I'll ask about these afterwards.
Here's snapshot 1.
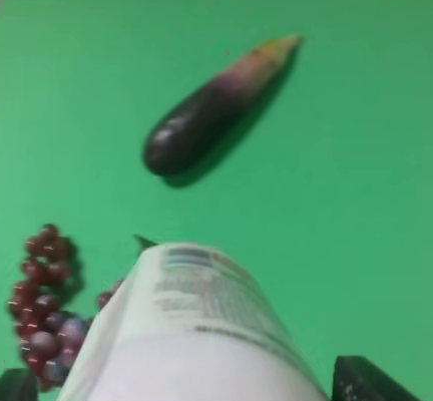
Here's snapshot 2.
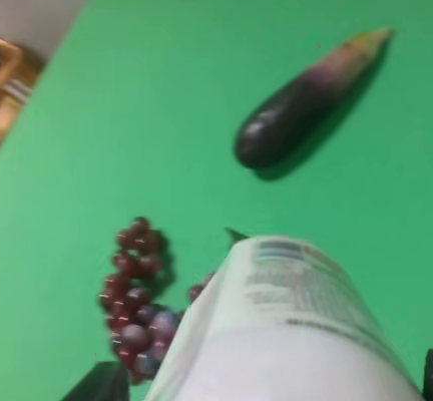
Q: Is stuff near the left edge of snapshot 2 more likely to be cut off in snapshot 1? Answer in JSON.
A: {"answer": "yes"}
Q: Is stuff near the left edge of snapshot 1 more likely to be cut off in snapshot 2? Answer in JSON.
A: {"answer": "no"}
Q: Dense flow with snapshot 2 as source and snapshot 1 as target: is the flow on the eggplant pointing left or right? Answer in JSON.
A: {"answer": "left"}
